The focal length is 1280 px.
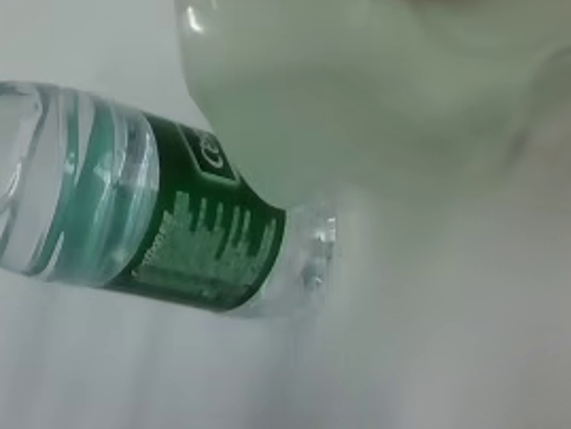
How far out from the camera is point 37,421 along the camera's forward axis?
56.1cm

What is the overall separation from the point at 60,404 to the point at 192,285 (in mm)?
166

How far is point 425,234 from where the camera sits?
41.5 centimetres

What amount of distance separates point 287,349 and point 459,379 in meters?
0.078

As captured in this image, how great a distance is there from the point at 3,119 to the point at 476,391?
0.160 meters

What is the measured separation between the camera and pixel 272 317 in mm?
454

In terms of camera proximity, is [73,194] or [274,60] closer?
[73,194]

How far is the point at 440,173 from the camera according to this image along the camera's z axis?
1.363 feet

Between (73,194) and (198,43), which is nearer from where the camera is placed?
(73,194)

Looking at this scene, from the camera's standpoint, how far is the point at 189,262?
1.320ft

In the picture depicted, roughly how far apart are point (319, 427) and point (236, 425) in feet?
0.140

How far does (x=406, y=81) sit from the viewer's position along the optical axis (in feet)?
1.398

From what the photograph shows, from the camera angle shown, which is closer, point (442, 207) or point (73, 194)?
point (73, 194)

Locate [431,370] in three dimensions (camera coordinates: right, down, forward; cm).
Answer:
(4.5, 4.8, 40.1)

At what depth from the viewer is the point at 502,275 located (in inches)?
15.32

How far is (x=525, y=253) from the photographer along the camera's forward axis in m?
0.384

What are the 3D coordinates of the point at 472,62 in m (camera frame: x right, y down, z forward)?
(0.059, -0.048, 0.411)
